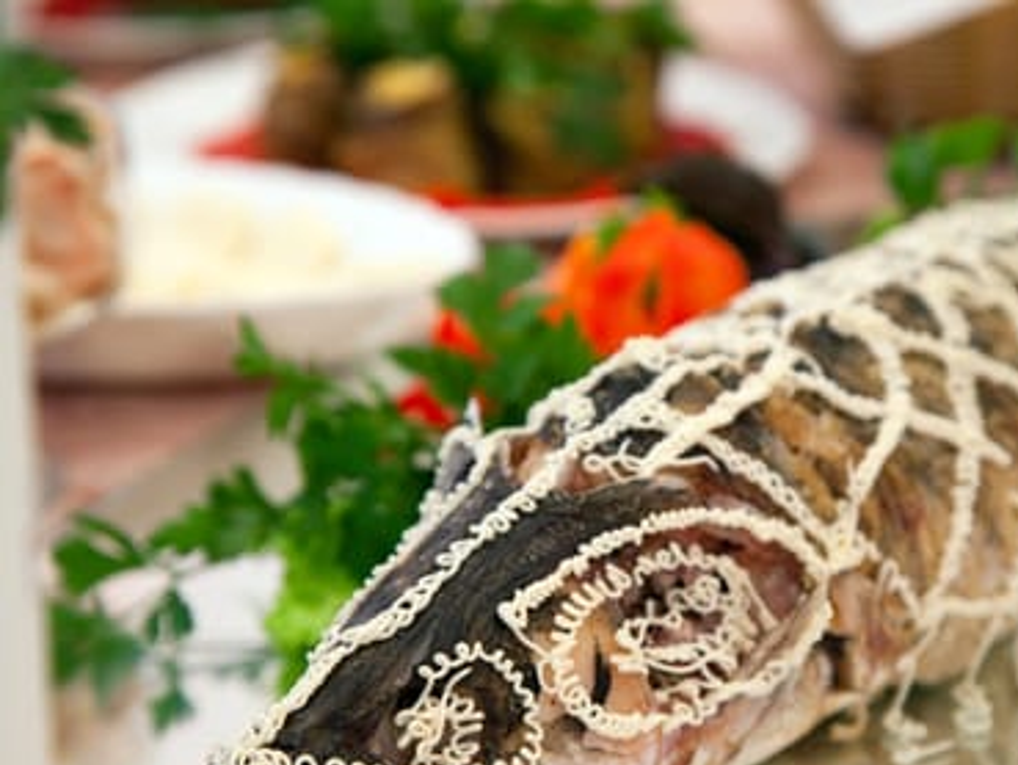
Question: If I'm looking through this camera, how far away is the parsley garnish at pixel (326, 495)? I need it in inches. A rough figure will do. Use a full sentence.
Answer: Seen from the camera, the parsley garnish at pixel (326, 495) lies at a depth of 40 in.

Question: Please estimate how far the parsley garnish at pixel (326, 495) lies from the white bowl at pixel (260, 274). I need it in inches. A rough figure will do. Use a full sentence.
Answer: The real-world distance between the parsley garnish at pixel (326, 495) and the white bowl at pixel (260, 274) is approximately 15 in.

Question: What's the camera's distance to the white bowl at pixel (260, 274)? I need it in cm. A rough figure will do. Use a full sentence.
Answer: The depth of the white bowl at pixel (260, 274) is 138 cm.

